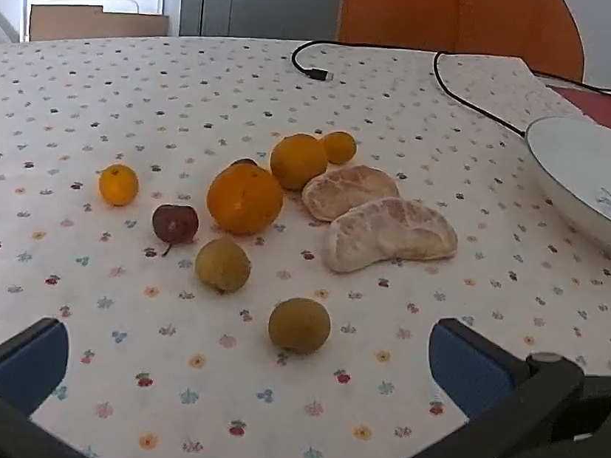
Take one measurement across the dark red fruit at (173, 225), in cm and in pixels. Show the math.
Real size ~ 2.5 cm
Opposite edges: (152, 225), (198, 225)
Size in the image = 198 - 152 = 46 px
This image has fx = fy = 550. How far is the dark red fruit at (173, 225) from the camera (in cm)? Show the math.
Distance = focal length * real size / size in the image = 550 * 2.5 / 46 = 29.9 cm
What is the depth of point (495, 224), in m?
0.358
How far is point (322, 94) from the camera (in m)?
0.512
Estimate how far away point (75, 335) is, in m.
0.245
